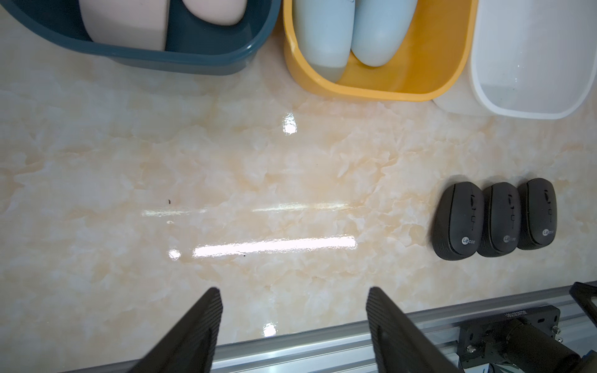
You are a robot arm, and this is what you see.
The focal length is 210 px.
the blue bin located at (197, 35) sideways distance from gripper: 88 mm left
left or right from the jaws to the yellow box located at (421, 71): Right
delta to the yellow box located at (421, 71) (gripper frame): 130 mm right, then 86 mm up, then 179 mm forward
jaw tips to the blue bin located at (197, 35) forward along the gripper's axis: 161 mm
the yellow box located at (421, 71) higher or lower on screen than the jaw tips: Higher
